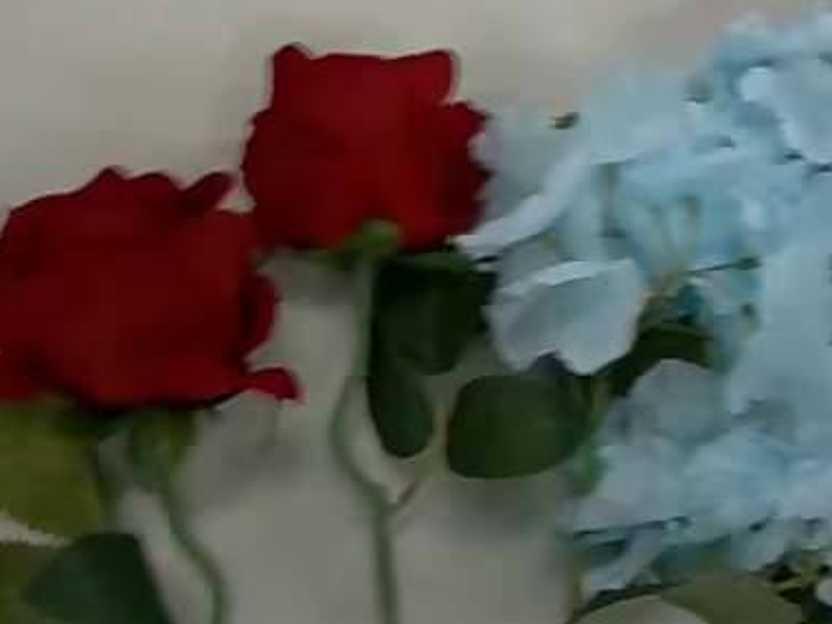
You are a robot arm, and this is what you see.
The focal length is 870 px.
Which side of the frame, right or left, would you cut away to lose the red flower seen at (328,148) while keeping the green leaf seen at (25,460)?
A: right
B: left
=> A: right
Left or right: which direction should I push the green leaf to widen its gap from the photo's centre line?
A: right
B: left
=> B: left
